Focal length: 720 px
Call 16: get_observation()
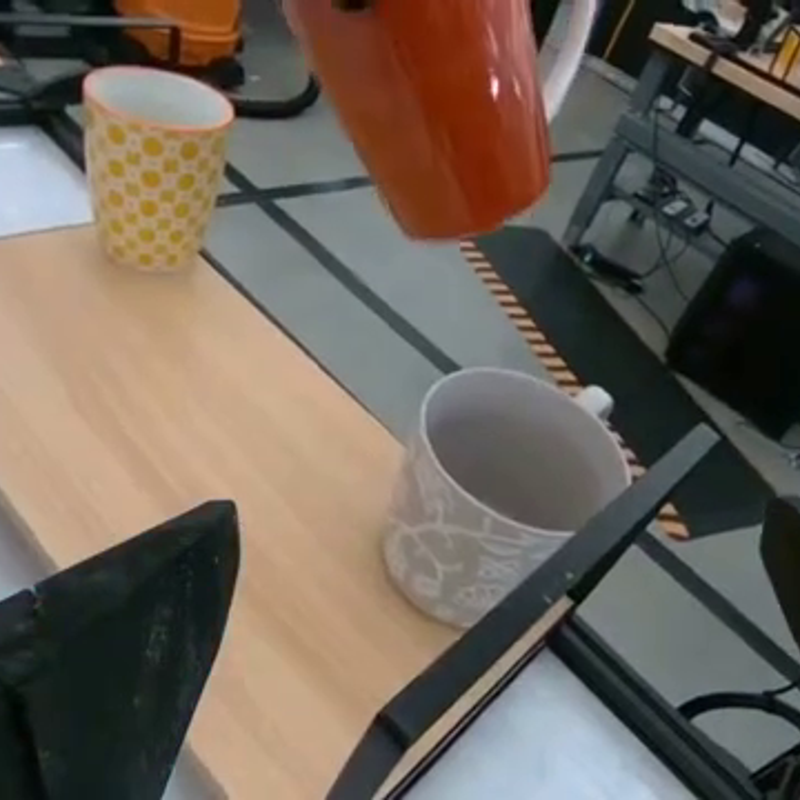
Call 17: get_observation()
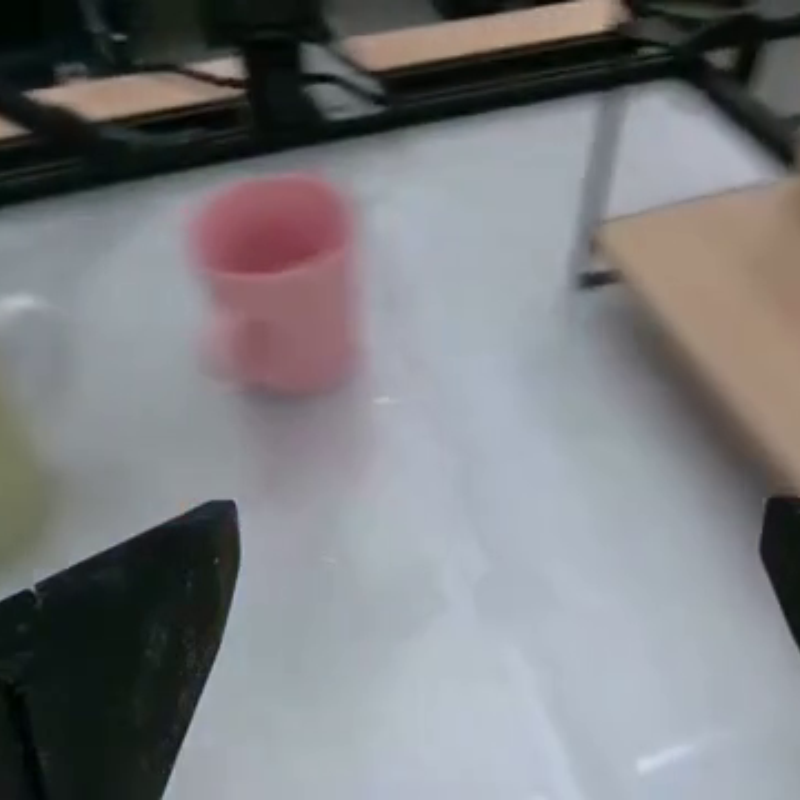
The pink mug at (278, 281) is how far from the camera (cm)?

~34.0 cm

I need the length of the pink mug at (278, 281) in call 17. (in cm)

~11.6 cm

